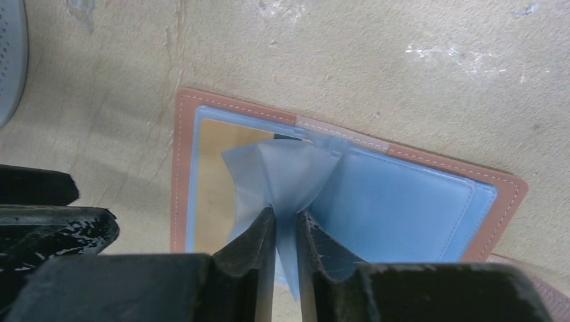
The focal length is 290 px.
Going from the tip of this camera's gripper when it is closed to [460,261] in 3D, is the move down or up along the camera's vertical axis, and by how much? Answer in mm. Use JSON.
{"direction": "down", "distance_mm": 22}

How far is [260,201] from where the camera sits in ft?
0.475

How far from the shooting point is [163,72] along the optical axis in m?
0.141

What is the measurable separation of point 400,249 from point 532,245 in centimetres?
5.8

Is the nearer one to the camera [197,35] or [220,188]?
[197,35]

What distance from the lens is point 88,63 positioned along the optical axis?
149 mm

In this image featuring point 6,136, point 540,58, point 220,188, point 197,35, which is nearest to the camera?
point 540,58

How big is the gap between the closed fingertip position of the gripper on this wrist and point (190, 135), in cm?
6.5

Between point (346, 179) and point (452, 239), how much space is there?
0.058 meters

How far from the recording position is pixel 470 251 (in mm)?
140

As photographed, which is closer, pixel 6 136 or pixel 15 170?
pixel 15 170

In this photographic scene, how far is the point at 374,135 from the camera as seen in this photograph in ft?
0.427

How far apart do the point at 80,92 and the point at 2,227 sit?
10.3 cm

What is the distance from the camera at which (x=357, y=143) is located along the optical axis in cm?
13.3

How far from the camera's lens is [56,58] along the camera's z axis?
15.2 cm

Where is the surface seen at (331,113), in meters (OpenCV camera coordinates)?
(0.018, -0.023, 0.131)

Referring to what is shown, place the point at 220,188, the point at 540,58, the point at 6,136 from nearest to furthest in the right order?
the point at 540,58, the point at 220,188, the point at 6,136

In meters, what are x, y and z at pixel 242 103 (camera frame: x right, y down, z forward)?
(-0.023, -0.029, 0.138)

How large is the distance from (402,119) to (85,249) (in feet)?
0.424

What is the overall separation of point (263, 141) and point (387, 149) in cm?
5.7

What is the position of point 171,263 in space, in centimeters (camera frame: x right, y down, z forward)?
(-1.3, 1.1, 3.2)

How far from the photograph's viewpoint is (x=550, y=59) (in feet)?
0.346

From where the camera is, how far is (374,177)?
0.136 meters

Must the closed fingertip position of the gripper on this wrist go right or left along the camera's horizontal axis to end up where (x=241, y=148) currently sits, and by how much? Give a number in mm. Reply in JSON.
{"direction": "left", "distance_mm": 22}

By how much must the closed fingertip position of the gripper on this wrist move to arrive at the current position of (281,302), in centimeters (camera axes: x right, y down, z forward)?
(-0.4, 5.9, 3.3)

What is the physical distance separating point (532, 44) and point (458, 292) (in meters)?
0.118
